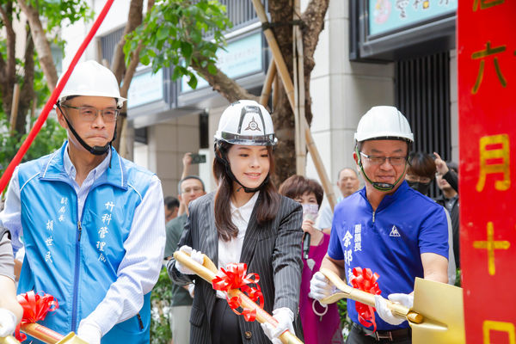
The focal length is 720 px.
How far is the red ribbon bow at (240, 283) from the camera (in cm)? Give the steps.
Opposite edges: (217, 274), (255, 320)
Physical size ≈ 25.7 cm
Size in pixels = sqrt((255 - 217)^2 + (320 - 274)^2) = 60 px
Depth = focal length * physical size / size in pixels = 720 * 25.7 / 60 = 308.4 cm
